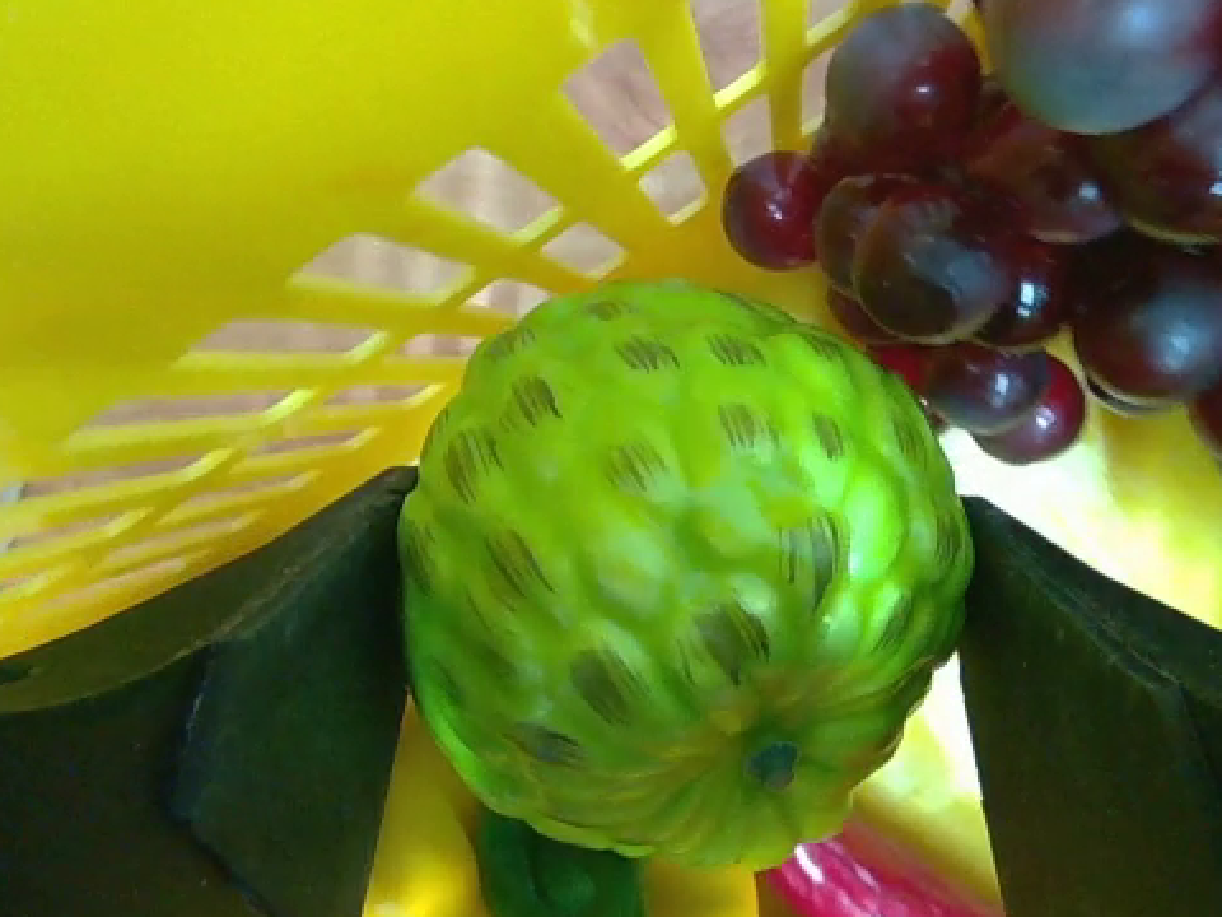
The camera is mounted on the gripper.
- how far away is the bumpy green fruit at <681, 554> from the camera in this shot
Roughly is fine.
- 10 centimeters.
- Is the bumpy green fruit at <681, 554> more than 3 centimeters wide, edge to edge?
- Yep.
